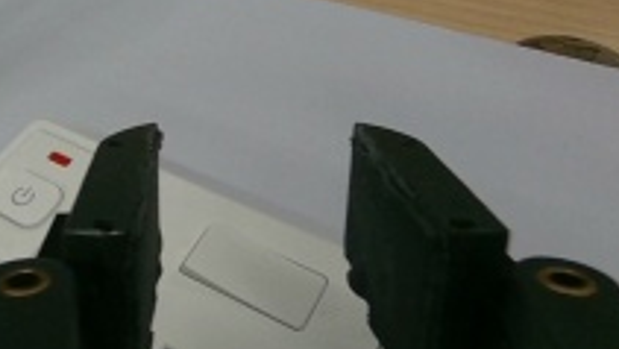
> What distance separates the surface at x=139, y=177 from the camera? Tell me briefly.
The surface at x=139, y=177 sits 8.4 cm from the camera.
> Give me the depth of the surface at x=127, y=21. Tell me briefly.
The surface at x=127, y=21 lies at roughly 22.8 cm from the camera.
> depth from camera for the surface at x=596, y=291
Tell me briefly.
From the viewpoint of this photo, the surface at x=596, y=291 is 7.2 cm away.
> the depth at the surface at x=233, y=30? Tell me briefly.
In camera coordinates, the surface at x=233, y=30 has a depth of 22.6 cm.
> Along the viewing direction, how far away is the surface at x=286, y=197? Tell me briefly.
From where the picture was taken, the surface at x=286, y=197 is about 18.1 cm away.
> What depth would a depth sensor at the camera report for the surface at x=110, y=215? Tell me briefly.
The distance between the lens and the surface at x=110, y=215 is 7.4 cm.
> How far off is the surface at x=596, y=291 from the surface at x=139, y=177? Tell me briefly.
The 3D distance between the surface at x=139, y=177 and the surface at x=596, y=291 comes to 5.4 cm.
